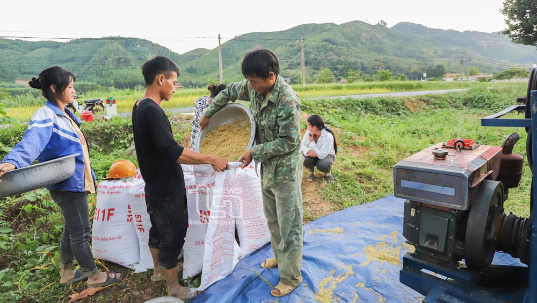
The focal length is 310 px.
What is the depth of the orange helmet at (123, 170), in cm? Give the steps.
Edge pixels: (108, 173), (137, 170)
Actual size ≈ 25.1 cm
Size in the image = √((137 - 108)² + (173 - 170)²) = 29 px
Distance = focal length · actual size / size in the image = 310 · 25.1 / 29 = 268.3 cm
